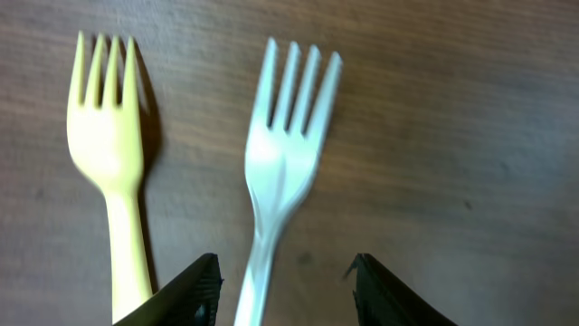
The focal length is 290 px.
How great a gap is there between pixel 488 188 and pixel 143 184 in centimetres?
13.9

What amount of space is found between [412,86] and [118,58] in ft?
0.347

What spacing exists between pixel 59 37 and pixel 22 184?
0.062m

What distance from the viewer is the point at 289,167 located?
111 mm

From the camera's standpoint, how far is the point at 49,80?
107 mm

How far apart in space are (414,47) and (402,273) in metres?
0.093

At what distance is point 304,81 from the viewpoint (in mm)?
105

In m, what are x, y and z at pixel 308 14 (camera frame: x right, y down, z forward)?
(0.006, -0.051, 0.100)

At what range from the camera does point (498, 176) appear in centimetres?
11.5

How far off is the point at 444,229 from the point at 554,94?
0.209 feet

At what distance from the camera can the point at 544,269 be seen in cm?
12.7

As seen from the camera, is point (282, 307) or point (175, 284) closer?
point (175, 284)

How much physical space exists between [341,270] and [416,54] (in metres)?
0.091

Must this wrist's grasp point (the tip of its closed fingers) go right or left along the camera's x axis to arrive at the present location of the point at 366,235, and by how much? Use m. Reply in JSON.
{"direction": "right", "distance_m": 0.033}

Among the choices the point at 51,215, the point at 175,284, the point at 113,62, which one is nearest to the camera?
the point at 175,284

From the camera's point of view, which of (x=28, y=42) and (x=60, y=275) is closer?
(x=28, y=42)

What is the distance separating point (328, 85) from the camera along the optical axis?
0.348ft

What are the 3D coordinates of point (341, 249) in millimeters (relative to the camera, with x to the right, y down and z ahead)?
(22, 36, 125)

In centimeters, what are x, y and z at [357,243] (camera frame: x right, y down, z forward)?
(2.9, 3.3, 12.4)

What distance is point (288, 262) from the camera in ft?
0.416

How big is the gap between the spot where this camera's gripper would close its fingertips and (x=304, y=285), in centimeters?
4.1

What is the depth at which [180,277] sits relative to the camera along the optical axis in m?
0.075

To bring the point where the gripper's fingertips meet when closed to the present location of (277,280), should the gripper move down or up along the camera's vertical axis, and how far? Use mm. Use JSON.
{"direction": "down", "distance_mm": 18}

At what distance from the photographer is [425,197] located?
11.8cm

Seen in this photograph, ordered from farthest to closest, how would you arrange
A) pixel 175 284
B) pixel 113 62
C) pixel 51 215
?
pixel 51 215, pixel 113 62, pixel 175 284

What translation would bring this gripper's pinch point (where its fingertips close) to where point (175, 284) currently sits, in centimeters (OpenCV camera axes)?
(-2.7, -0.4, -2.4)
